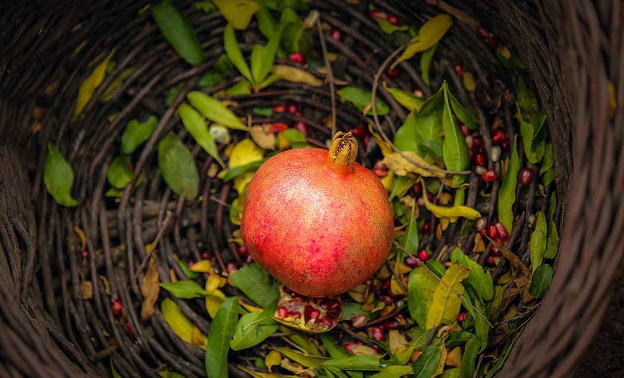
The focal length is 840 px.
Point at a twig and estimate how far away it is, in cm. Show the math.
Position in the image: (328, 76)
Opposite edges: (319, 17), (335, 134)
Span in the image = sqrt((335 - 319)^2 + (134 - 17)^2) = 118 px
Physical span ≈ 8.0 cm
Depth = focal length * physical span / span in the image = 840 * 8.0 / 118 = 56.9 cm
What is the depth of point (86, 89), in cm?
55.4
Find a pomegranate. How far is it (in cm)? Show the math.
Position in the image: (318, 219)
Opposite edges: (286, 150), (350, 288)
Span in the image = sqrt((350 - 286)^2 + (288 - 150)^2) = 152 px
Physical span ≈ 8.9 cm
Depth = focal length * physical span / span in the image = 840 * 8.9 / 152 = 49.2 cm
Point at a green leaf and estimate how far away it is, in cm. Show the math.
Position in the image: (453, 141)
Opposite edges: (444, 84), (460, 183)
Span in the image = sqrt((460 - 444)^2 + (183 - 84)^2) = 100 px
Physical span ≈ 6.4 cm
Depth = focal length * physical span / span in the image = 840 * 6.4 / 100 = 53.8 cm
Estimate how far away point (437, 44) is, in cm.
55.9
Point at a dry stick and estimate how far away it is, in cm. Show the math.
Position in the image: (381, 129)
Opposite edges: (377, 72), (425, 169)
Span in the image = sqrt((425 - 377)^2 + (169 - 72)^2) = 108 px
Physical span ≈ 7.2 cm
Depth = focal length * physical span / span in the image = 840 * 7.2 / 108 = 56.0 cm
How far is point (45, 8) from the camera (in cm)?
50.8
